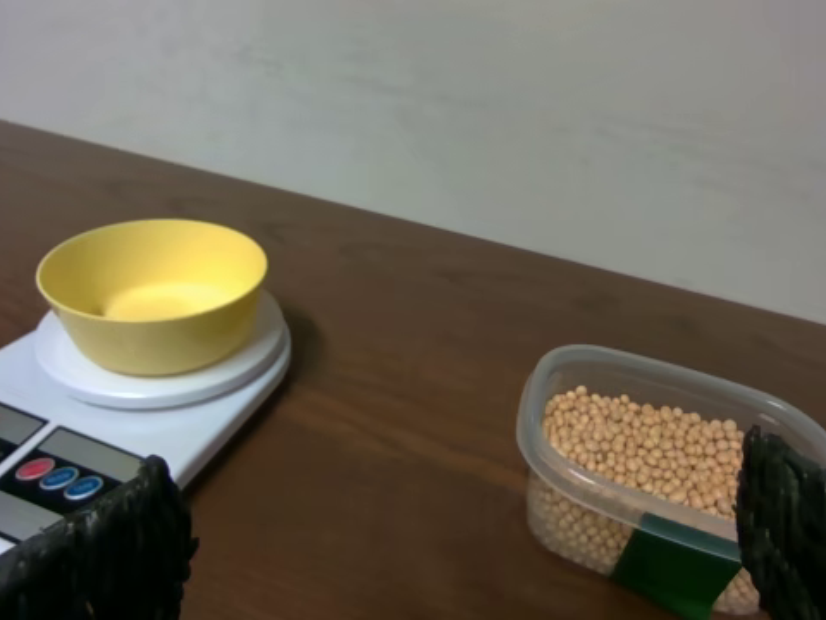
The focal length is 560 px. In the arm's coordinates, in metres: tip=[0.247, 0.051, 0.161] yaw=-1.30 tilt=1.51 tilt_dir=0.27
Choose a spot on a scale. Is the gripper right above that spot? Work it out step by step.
Scale: at (0, 457)
Where the gripper would land: below the image
Error right in the image ≈ -0.197 m
Error up in the image ≈ 0.134 m
Image right, in the arm's axes = (cos(yaw), sin(yaw)) = (cos(-1.30), sin(-1.30)) = (0.267, -0.964)
Image up, in the arm's axes = (-sin(yaw), cos(yaw)) = (0.964, 0.267)
Move = error right × image right + error up × image up = -0.197 × (0.267, -0.964) + 0.134 × (0.964, 0.267) = (0.077, 0.226) m
Goal = tip + move = (0.247, 0.051) + (0.077, 0.226) = (0.324, 0.277) m
Length of the move = √(0.077² + 0.226²) = 0.239 m
Lined up (within 0.02 m)? 0.239 ≥ 0.02, so no
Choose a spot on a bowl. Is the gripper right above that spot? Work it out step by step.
Bowl: at (150, 295)
Where the gripper would land: below the image
Error right in the image ≈ -0.180 m
Error up in the image ≈ 0.254 m
Image right, in the arm's axes = (cos(yaw), sin(yaw)) = (cos(-1.30), sin(-1.30)) = (0.267, -0.964)
Image up, in the arm's axes = (-sin(yaw), cos(yaw)) = (0.964, 0.267)
Move = error right × image right + error up × image up = -0.180 × (0.267, -0.964) + 0.254 × (0.964, 0.267) = (0.197, 0.241) m
Goal = tip + move = (0.247, 0.051) + (0.197, 0.241) = (0.444, 0.292) m
Length of the move = √(0.197² + 0.241²) = 0.311 m
Lined up (within 0.02 m)? 0.311 ≥ 0.02, so no
